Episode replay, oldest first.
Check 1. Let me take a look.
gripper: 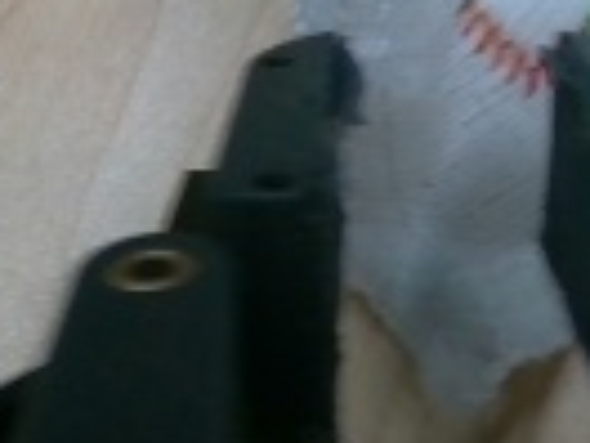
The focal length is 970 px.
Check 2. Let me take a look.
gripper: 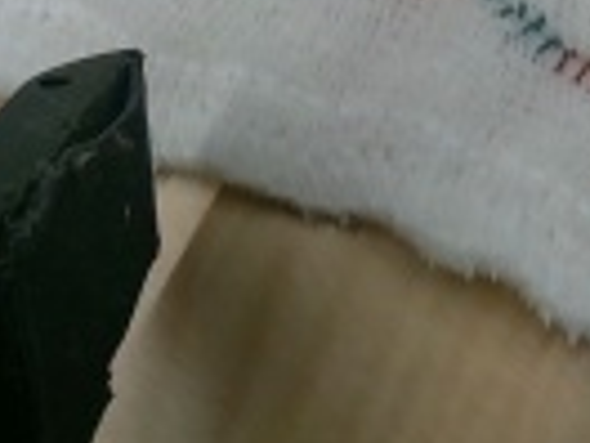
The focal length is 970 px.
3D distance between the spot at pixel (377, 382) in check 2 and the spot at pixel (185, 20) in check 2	6.0 cm.
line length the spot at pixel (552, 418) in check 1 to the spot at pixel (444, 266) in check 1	2.3 cm.
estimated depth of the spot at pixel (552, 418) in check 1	11.0 cm.
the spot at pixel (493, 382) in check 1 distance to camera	10.9 cm.
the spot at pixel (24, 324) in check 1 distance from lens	12.2 cm.
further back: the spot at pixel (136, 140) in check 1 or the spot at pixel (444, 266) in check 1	The spot at pixel (136, 140) in check 1.
